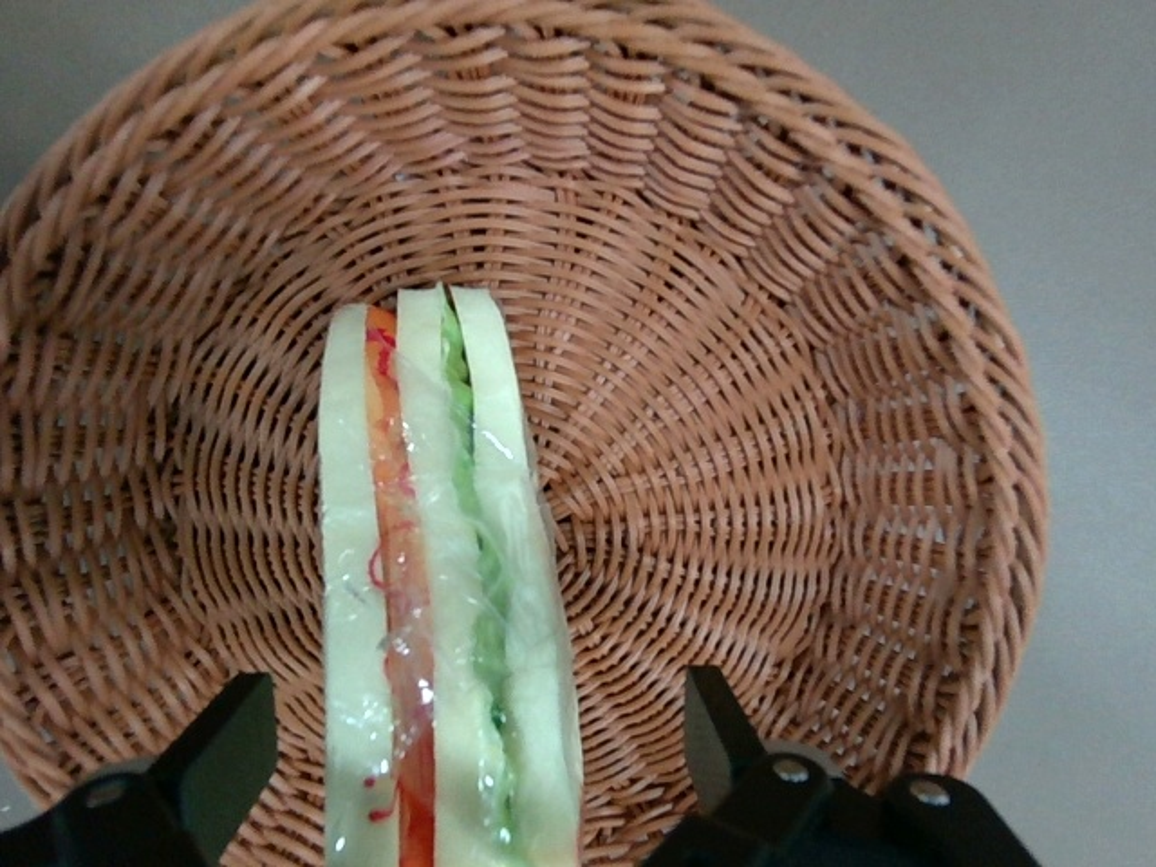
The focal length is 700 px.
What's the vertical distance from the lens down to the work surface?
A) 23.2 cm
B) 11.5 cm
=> A
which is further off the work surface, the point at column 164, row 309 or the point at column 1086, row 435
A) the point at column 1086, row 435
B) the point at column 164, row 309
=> B
